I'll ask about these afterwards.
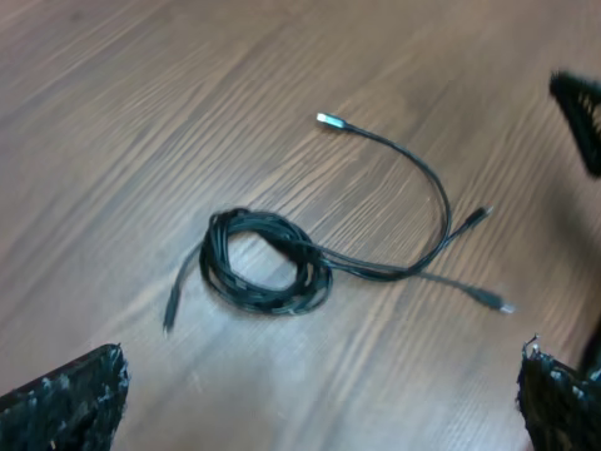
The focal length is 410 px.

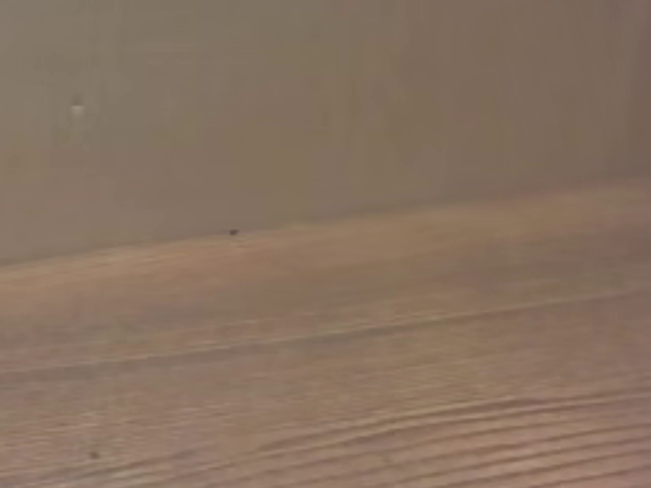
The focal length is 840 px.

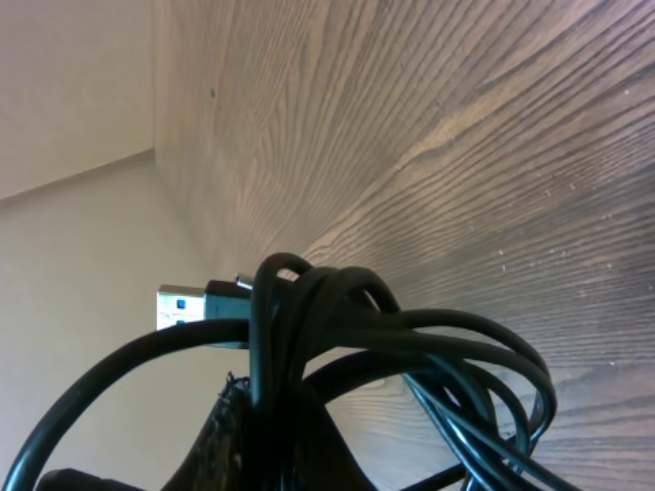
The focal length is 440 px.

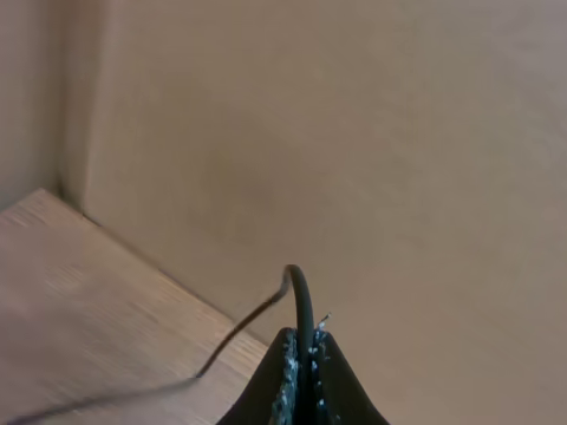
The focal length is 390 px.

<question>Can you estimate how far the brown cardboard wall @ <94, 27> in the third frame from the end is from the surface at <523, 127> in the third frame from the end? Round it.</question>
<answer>About 33cm</answer>
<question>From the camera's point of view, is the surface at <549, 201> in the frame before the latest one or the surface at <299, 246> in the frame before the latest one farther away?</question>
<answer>The surface at <299, 246> in the frame before the latest one</answer>
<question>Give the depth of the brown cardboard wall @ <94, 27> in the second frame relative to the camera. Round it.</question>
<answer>About 56cm</answer>
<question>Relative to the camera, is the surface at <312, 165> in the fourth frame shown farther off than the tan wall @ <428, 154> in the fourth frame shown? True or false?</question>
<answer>True</answer>
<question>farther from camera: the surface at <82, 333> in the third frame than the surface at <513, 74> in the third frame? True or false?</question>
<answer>True</answer>
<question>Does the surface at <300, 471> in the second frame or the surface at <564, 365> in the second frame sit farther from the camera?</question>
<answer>The surface at <564, 365> in the second frame</answer>
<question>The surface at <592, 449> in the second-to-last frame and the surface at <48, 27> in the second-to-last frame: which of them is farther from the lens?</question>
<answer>The surface at <48, 27> in the second-to-last frame</answer>
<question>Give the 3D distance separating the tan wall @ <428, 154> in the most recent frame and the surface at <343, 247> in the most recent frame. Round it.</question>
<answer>About 11cm</answer>
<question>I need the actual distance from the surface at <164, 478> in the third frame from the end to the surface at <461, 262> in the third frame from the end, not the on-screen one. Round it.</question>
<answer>About 28cm</answer>
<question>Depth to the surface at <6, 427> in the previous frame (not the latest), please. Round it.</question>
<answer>About 69cm</answer>
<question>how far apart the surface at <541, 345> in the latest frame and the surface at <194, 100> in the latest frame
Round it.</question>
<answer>About 34cm</answer>
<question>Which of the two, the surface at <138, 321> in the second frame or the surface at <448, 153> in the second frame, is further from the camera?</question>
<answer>The surface at <448, 153> in the second frame</answer>
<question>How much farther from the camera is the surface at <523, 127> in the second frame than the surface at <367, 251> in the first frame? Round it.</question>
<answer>28cm</answer>
